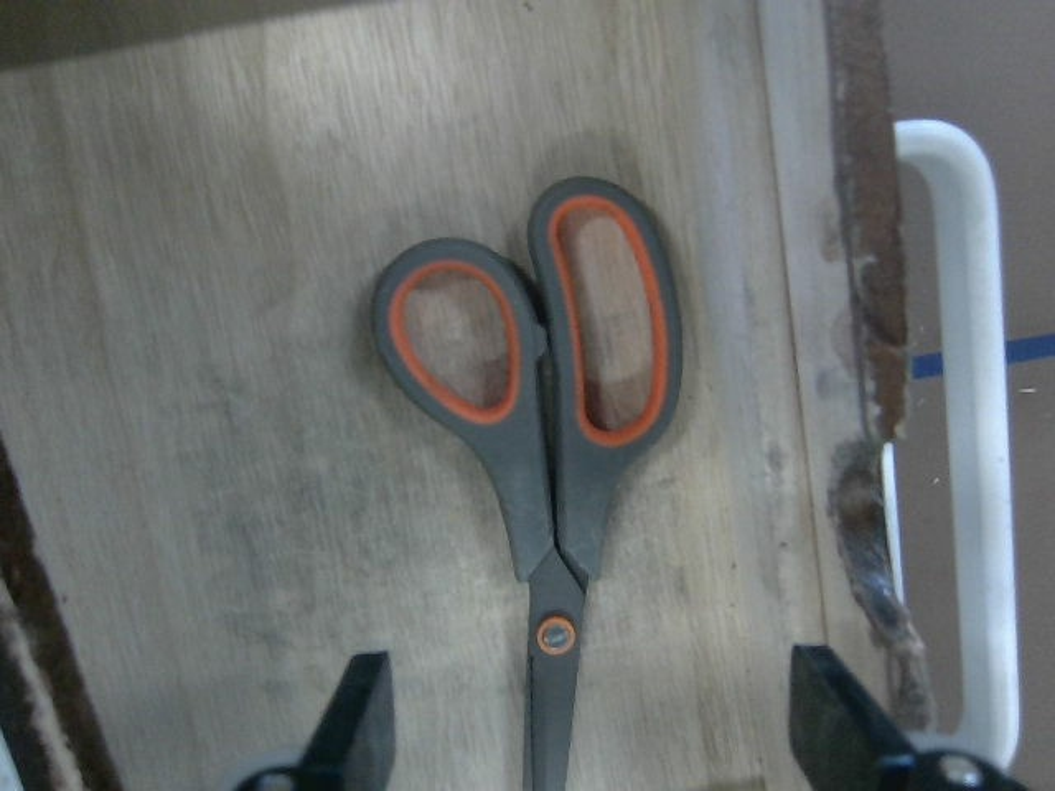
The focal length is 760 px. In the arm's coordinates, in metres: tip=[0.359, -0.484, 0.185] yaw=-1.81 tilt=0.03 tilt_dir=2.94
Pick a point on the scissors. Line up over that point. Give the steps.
Scissors: pixel (551, 427)
Going straight down, the gripper lands at: (573, 572)
Offset right in the picture ~ -0.006 m
Offset up in the picture ~ 0.043 m
Picture right, in the arm's axes = (cos(yaw), sin(yaw)) = (cos(-1.81), sin(-1.81)) = (-0.237, -0.972)
Picture up, in the arm's axes = (-sin(yaw), cos(yaw)) = (0.972, -0.237)
Move = offset right * picture right + offset up * picture up = -0.006 * (-0.237, -0.972) + 0.043 * (0.972, -0.237) = (0.043, -0.004) m
Goal = tip + move = (0.359, -0.484) + (0.043, -0.004) = (0.402, -0.488) m
Distance to move = sqrt(0.043**2 + (-0.004)**2) = 0.043 m
Lined up before the move (within 0.02 m)? 0.043 >= 0.02, so no
